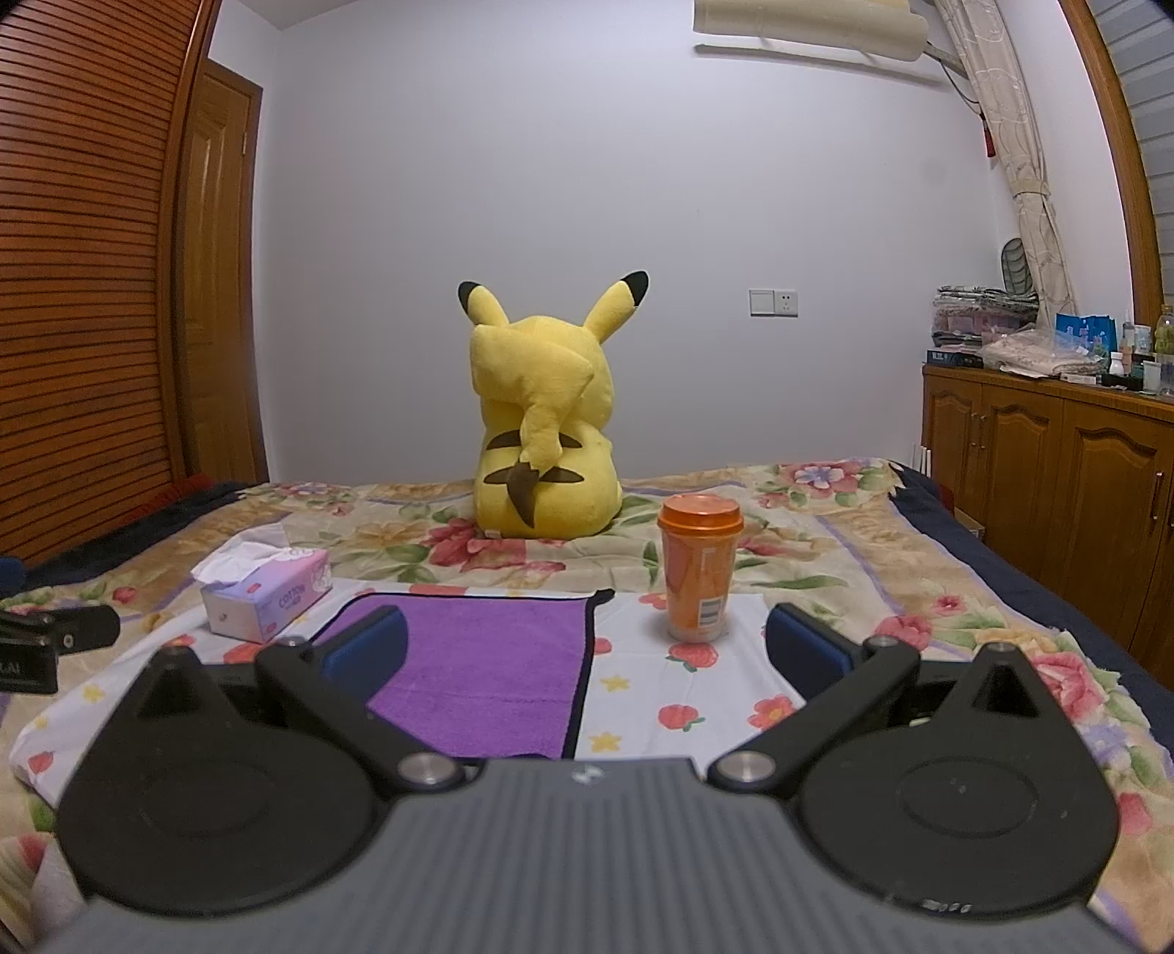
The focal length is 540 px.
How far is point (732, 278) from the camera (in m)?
1.731
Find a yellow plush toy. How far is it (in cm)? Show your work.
Position in the image: (548, 481)
Edge pixels: (555, 319), (569, 538)
Apparent size = √((569 - 555)² + (538 - 319)²) = 219 px
True size ≈ 36.0 cm
Depth = focal length × true size / apparent size = 540 × 36.0 / 219 = 88.8 cm
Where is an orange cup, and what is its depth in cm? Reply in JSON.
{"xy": [698, 525], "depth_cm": 48.5}
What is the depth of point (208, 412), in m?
1.627
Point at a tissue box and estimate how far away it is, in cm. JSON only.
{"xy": [250, 610], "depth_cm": 48.6}
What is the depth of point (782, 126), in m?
1.567
